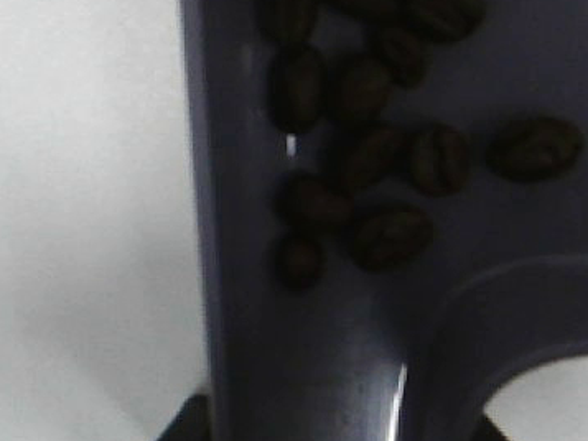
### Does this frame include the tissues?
no

### Can you see the coffee bean?
yes

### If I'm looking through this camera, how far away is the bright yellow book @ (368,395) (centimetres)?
No bright yellow book in view, so I can't say.

